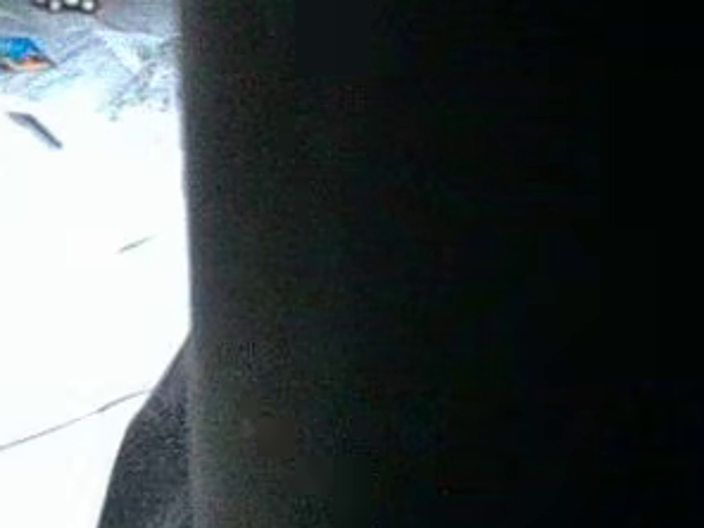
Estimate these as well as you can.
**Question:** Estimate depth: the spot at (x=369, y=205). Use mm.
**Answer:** 53 millimetres

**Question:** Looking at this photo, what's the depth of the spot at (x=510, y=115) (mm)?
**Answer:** 51 millimetres

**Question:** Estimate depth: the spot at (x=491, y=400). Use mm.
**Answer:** 57 millimetres

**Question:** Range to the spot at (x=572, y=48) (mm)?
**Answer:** 50 millimetres

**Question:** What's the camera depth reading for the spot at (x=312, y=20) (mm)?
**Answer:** 50 millimetres

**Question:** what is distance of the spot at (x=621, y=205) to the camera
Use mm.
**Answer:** 53 millimetres

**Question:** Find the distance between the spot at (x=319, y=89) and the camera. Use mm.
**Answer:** 51 millimetres

